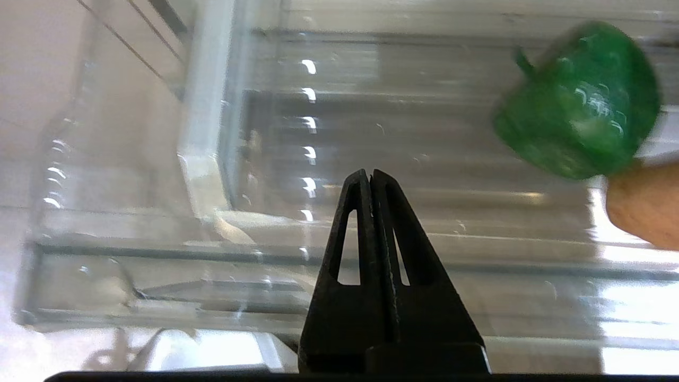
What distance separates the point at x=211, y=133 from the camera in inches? It's 8.0 in away.
